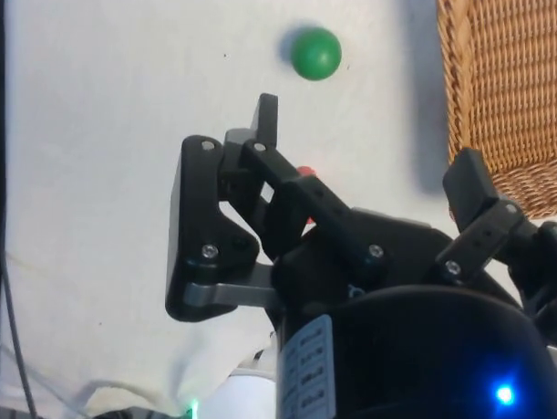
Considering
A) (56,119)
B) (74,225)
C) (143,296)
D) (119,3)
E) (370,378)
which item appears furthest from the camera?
(143,296)

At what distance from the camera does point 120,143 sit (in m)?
0.546

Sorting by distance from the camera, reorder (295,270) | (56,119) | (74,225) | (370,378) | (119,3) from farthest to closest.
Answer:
(74,225) → (56,119) → (119,3) → (295,270) → (370,378)

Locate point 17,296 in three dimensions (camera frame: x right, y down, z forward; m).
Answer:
(-0.316, 0.105, 0.680)

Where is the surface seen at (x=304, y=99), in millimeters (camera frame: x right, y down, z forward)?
(25, -105, 532)

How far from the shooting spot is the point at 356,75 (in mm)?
520

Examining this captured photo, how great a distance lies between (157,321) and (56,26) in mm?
397

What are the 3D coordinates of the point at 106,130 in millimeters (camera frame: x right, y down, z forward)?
(-165, -75, 536)

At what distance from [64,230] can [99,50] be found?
0.225 metres

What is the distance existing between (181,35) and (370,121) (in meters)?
0.200

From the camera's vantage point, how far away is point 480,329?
11.2cm

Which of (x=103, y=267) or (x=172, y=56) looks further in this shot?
(x=103, y=267)

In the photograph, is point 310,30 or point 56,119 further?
point 56,119

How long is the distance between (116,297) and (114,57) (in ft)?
1.055

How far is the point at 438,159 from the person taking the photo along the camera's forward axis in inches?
23.35

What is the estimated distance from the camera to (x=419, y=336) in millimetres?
110

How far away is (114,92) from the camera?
20.05 inches

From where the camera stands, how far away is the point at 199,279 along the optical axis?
138mm

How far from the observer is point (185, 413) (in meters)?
0.866

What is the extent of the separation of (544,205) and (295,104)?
0.296m

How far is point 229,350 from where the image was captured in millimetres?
774

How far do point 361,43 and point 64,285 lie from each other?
0.445 meters
